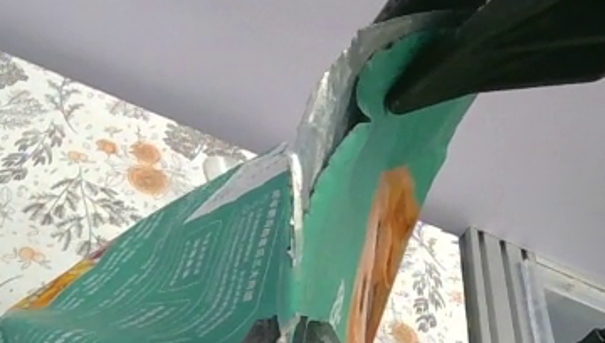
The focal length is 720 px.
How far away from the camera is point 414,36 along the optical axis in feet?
0.772

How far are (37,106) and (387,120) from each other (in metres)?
0.563

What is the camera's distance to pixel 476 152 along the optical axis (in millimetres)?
807

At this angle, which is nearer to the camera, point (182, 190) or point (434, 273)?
point (182, 190)

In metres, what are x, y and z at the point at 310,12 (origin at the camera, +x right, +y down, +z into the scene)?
(0.008, -0.156, 0.739)

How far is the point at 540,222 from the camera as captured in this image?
2.778ft

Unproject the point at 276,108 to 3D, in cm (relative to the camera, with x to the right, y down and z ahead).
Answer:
(-2.8, -6.7, 79.7)

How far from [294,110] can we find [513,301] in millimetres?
316

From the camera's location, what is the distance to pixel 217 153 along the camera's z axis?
0.775m

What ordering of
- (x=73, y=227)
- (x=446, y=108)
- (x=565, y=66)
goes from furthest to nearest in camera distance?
(x=73, y=227), (x=446, y=108), (x=565, y=66)

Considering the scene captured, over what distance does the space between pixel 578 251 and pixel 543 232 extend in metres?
0.053

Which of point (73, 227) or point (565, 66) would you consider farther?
point (73, 227)

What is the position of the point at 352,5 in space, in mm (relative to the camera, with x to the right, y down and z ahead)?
(49, -161, 730)

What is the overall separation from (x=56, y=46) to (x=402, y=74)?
24.63 inches

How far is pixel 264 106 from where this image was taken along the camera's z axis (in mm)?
798

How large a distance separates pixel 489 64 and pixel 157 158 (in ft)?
1.728

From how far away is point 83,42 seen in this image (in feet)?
2.546

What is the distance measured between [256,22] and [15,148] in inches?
10.41

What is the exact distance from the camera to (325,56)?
2.499 ft

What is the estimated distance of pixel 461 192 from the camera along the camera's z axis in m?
0.837

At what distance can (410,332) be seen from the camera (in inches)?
26.48

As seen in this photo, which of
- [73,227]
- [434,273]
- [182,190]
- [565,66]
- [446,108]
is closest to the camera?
[565,66]
